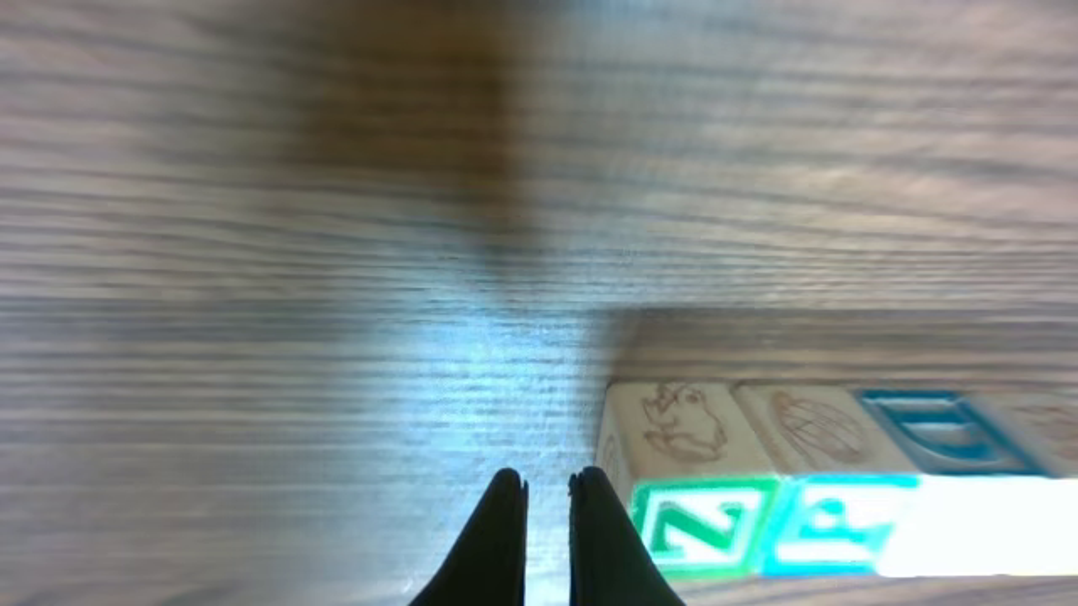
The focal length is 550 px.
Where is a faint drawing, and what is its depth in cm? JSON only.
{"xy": [691, 436], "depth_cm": 11.6}
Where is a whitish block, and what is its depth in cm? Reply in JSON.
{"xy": [821, 436], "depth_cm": 12.0}
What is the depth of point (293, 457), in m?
0.137
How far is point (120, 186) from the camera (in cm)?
10.2
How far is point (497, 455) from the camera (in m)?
0.141
